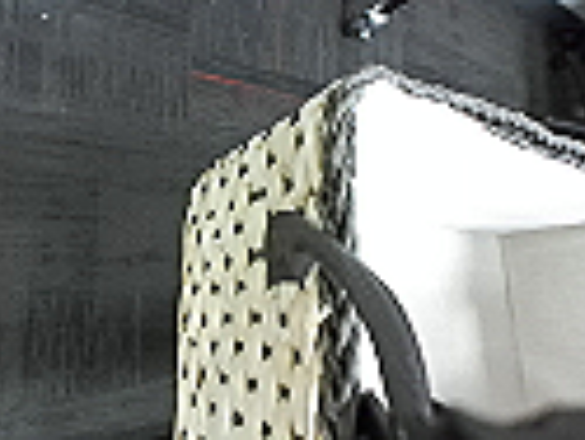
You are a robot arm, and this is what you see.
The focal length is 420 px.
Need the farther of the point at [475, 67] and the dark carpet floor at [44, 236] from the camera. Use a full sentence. In terms of distance to the camera, between the point at [475, 67] and the dark carpet floor at [44, 236] the larger belongs to the point at [475, 67].
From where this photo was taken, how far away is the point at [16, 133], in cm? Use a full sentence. The point at [16, 133] lies at roughly 65.9 cm from the camera.
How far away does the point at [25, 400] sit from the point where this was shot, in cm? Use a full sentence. Looking through the camera, the point at [25, 400] is about 62.0 cm away.
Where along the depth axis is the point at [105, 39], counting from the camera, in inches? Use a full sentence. Measured from the camera, the point at [105, 39] is 29.6 in away.
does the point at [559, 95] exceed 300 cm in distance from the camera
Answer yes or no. no
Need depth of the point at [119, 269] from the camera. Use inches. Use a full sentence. The point at [119, 269] lies at roughly 28.1 in from the camera.
